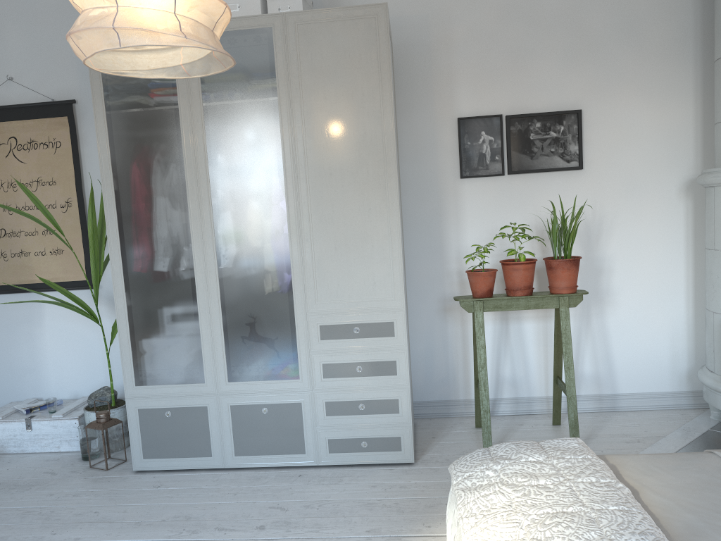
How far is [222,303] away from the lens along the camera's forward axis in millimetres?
5860

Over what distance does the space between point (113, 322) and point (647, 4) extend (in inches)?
142

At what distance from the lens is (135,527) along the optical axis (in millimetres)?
2611

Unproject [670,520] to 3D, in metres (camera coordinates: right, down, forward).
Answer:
(0.66, 0.51, 1.33)

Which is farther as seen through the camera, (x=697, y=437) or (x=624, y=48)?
(x=624, y=48)

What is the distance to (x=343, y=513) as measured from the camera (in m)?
2.61

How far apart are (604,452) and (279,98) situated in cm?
232

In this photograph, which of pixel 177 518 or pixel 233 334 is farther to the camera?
pixel 233 334

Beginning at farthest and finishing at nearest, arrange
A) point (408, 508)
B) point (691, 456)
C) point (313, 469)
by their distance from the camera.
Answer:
1. point (313, 469)
2. point (408, 508)
3. point (691, 456)

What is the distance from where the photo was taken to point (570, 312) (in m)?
3.64

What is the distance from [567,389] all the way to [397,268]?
1.05m

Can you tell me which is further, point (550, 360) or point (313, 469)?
point (550, 360)

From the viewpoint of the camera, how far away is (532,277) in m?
3.14

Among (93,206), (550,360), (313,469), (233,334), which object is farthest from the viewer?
(233,334)

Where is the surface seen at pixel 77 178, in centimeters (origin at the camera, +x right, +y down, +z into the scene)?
(-170, -62, 377)

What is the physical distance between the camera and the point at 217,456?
314 cm

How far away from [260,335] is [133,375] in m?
2.73

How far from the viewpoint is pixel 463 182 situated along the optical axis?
11.8 ft

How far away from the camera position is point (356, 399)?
3045 millimetres

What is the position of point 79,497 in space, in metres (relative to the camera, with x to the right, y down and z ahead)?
(-1.32, 1.02, 2.94)

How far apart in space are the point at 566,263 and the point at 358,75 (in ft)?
4.43

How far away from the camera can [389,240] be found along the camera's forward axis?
2941 millimetres

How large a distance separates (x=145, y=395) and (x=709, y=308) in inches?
114
